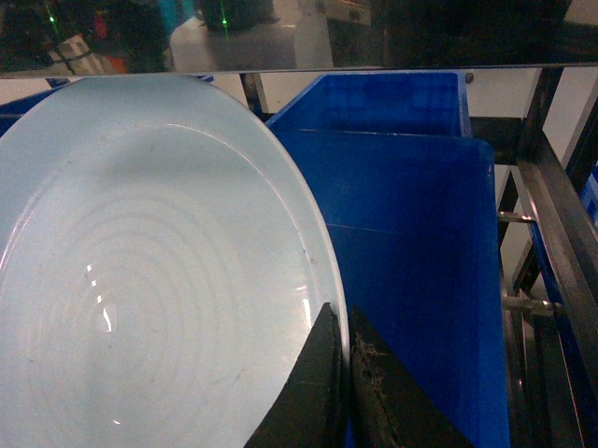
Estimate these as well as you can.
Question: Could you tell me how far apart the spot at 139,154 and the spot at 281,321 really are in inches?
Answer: About 3.3 inches.

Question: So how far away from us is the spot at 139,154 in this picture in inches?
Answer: About 5.5 inches.

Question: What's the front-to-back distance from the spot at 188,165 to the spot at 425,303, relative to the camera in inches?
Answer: About 13.3 inches.

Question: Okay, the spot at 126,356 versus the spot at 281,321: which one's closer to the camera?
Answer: The spot at 281,321.

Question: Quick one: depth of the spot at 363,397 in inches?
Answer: About 3.0 inches.

